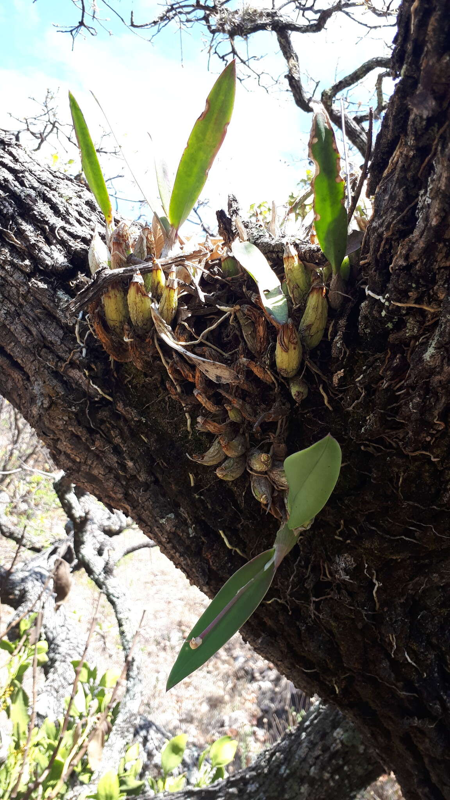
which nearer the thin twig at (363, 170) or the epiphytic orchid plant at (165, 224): thin twig
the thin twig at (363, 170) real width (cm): 0.3
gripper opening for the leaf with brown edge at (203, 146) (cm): 2.4
